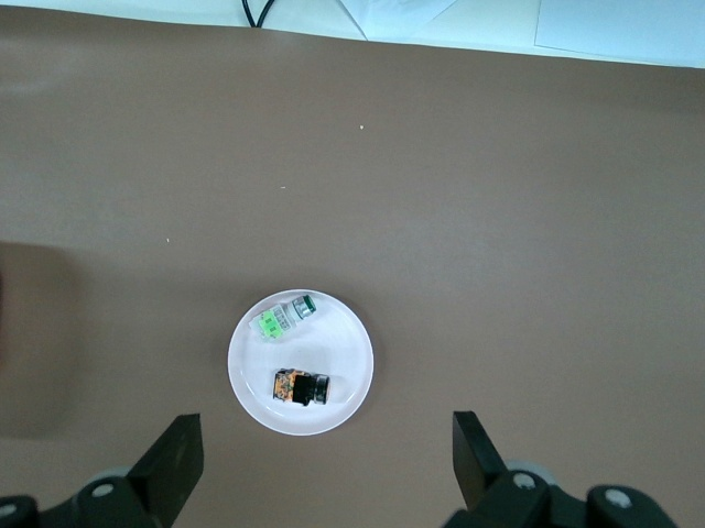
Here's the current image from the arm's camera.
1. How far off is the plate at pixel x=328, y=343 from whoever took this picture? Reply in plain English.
The plate at pixel x=328, y=343 is at a depth of 55.1 centimetres.
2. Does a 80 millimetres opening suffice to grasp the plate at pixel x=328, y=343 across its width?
nope
